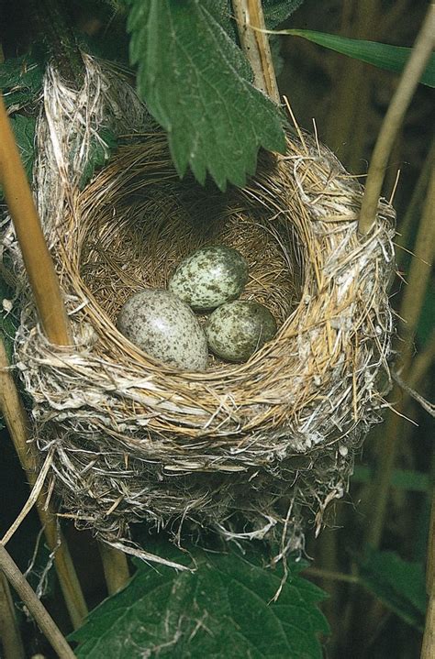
The distance from the camera to the point at (306, 384) is twenty-five centimetres.
Along the camera's viewing axis, the point at (242, 443) is twenty-five centimetres out.
The actual distance between the plant stem at (114, 567) and the cream speckled egg at (164, 329) is close to six centimetres.
